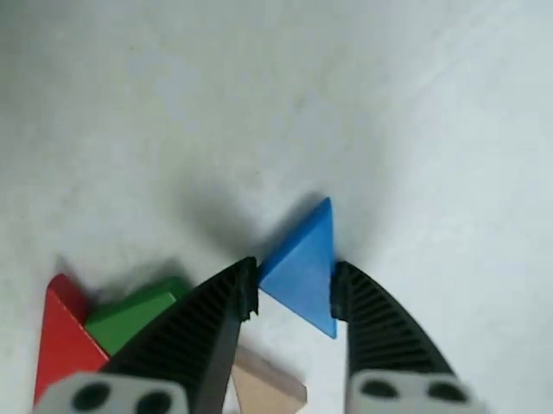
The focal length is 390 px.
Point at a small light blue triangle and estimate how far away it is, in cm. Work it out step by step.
Location: (304, 260)
Opposite edges: (258, 270), (333, 268)
Size in the image = sqrt((333 - 258)^2 + (270 - 268)^2) = 75 px
Real size: about 2.3 cm
Depth = focal length * real size / size in the image = 390 * 2.3 / 75 = 12.0 cm
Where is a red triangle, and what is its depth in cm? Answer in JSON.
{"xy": [60, 339], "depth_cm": 13.0}
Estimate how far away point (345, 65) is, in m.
0.098
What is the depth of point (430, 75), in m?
0.100
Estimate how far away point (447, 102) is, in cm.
10.3
